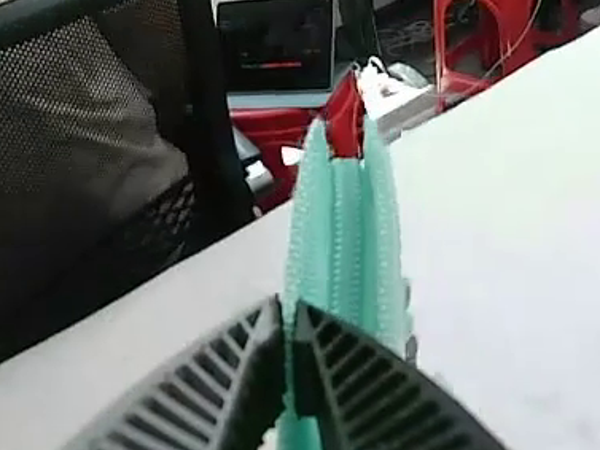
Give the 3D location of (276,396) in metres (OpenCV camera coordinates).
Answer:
(-0.004, 0.028, 0.121)

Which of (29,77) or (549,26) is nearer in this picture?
(29,77)

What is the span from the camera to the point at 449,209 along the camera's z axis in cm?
51.9

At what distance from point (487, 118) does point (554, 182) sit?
0.386 ft

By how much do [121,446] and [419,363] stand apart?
0.330 meters

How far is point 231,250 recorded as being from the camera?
541mm

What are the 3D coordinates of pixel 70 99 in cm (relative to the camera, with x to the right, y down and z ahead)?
(-21.0, -11.5, 66.2)

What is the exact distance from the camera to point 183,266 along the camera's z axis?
0.540 m

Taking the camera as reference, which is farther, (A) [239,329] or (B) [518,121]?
(B) [518,121]

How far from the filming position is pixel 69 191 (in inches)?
27.81

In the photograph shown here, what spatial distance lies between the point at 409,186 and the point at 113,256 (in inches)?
14.11

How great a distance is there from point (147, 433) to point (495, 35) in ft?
6.248

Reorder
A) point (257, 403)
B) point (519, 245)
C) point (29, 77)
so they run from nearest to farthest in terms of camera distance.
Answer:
point (257, 403)
point (519, 245)
point (29, 77)

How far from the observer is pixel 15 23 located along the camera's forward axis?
22.92 inches

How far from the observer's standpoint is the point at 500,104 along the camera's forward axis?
2.057 feet

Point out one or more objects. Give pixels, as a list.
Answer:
- pouch [335,210]

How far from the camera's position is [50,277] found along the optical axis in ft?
2.454

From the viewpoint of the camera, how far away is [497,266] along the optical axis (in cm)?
45.6
